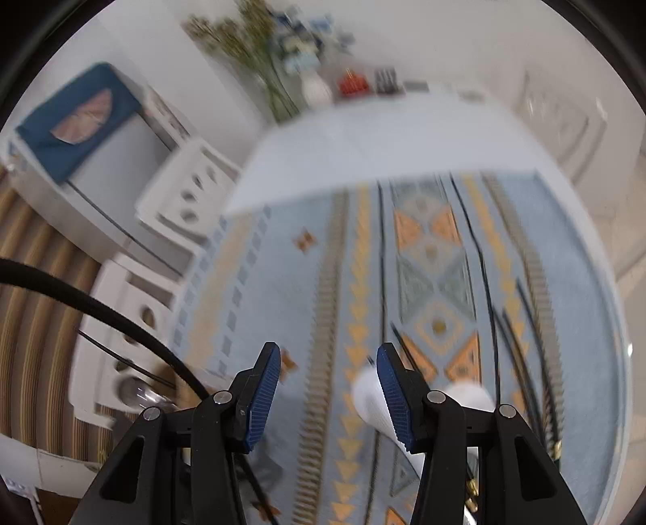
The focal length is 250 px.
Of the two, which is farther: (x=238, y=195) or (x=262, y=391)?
(x=238, y=195)

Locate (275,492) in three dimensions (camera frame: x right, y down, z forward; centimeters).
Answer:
(-5.9, 25.0, 22.4)

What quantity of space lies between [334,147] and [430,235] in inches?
13.96

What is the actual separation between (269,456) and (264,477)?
0.105ft

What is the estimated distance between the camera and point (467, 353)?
0.23 meters

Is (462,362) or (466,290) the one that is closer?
(462,362)

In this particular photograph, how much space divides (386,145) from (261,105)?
1.745 feet

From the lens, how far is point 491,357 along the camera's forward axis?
217 millimetres

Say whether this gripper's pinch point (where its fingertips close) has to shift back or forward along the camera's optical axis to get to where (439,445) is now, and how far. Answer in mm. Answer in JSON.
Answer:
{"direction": "back", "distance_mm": 76}

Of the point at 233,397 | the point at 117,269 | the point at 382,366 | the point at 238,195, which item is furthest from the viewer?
the point at 238,195

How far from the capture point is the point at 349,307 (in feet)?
1.01

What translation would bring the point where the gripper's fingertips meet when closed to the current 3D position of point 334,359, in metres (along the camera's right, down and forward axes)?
(0.010, 0.048, 0.156)

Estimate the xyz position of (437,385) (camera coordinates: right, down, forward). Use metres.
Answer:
(0.118, 0.104, 0.229)

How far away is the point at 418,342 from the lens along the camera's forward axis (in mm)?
259

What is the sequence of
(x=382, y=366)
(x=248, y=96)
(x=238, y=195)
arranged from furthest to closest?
(x=248, y=96) → (x=238, y=195) → (x=382, y=366)

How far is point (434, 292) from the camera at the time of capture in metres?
0.28

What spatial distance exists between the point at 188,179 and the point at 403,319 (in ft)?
2.18

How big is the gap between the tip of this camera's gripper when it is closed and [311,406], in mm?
172

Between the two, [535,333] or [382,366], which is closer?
[382,366]

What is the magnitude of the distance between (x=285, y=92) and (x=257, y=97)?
99 mm

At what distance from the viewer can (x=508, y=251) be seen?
253 millimetres

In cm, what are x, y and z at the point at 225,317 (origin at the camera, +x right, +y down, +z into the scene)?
(-16.0, 4.9, 37.8)

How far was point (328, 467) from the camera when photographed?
22.4cm

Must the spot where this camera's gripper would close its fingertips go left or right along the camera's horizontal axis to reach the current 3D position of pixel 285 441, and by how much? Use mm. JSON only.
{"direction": "left", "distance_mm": 48}

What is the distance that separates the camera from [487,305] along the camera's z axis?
0.24 meters

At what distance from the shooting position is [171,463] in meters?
0.05

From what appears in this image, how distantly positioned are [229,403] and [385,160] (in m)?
0.49
